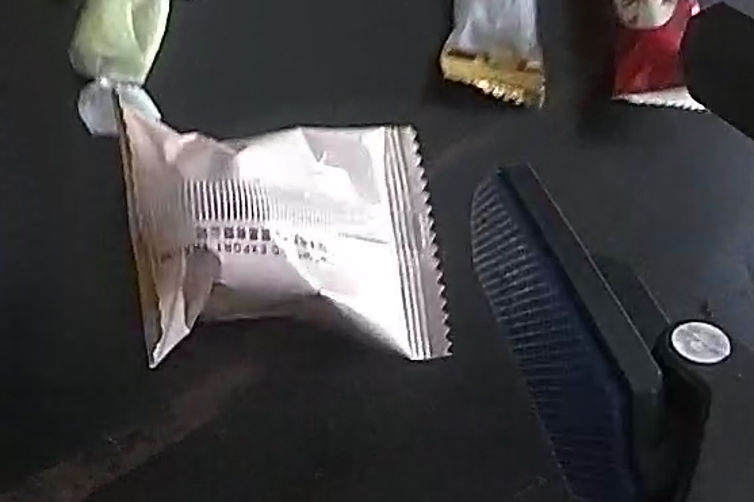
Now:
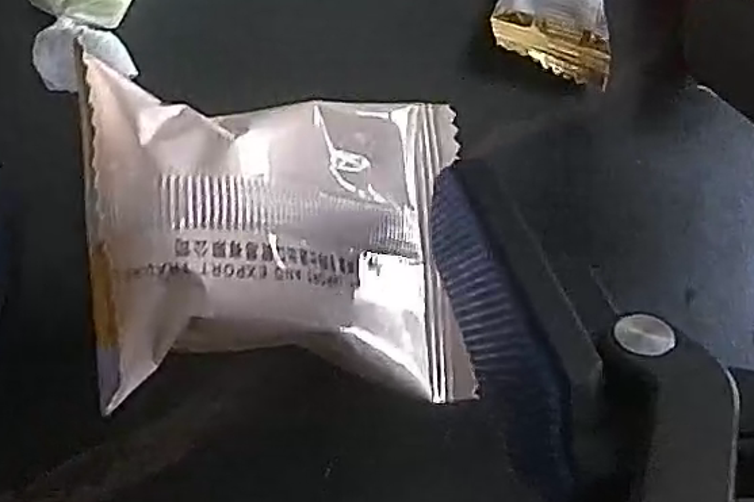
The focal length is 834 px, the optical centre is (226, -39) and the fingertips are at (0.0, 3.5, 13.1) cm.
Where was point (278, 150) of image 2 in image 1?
[270, 162]
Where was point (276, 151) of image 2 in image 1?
[269, 163]
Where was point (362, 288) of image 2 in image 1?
[346, 265]
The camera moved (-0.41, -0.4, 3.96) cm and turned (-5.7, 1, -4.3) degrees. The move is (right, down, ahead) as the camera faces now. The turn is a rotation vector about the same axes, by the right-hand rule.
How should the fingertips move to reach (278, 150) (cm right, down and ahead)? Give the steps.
Match in image 1: (270, 162)
Lens distortion: small
Corrected for the turn = (270, 162) rotated by (5.7, -1, 4.3) degrees = (243, 78)
Disparity in y = 78 - 150 = -72 px
Pixels from centre = 78 - (-39) = 117 px
Depth = (focal length * move down - pixels from centre * move ahead) / disparity = (834 * (-0.4) - 117 * 3.96) / (-72) = (-333.6 - 463.32) / (-72) = -796.92 / (-72) = 11.1 cm
Right of the camera = (x - centre x) * depth / focal length = (278 - 226) * 11.1 / 834 = 0.7 cm
Down from the camera = (y - centre y) * depth / focal length = (150 - (-39)) * 11.1 / 834 = 2.5 cm
Offset = (right, down, depth) - fingertips = (0.7, 2.5, 11.1) - (0.0, 3.5, 13.1) = (0.7, -1.0, -2.0) cm
Between the fingers? maybe
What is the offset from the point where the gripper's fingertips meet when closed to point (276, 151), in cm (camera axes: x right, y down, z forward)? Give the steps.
Match in image 1: (269, 163)
Lens distortion: small
Corrected for the turn = (269, 163) rotated by (5.7, -1, 4.3) degrees = (242, 79)
Disparity in y = 79 - 151 = -72 px
Pixels from centre = 79 - (-39) = 118 px
Depth = (focal length * move down - pixels from centre * move ahead) / disparity = (834 * (-0.4) - 118 * 3.96) / (-72) = (-333.6 - 467.28) / (-72) = -800.88 / (-72) = 11.1 cm
Right of the camera = (x - centre x) * depth / focal length = (276 - 226) * 11.1 / 834 = 0.7 cm
Down from the camera = (y - centre y) * depth / focal length = (151 - (-39)) * 11.1 / 834 = 2.5 cm
Offset = (right, down, depth) - fingertips = (0.7, 2.5, 11.1) - (0.0, 3.5, 13.1) = (0.7, -1.0, -2.0) cm
Between the fingers? maybe
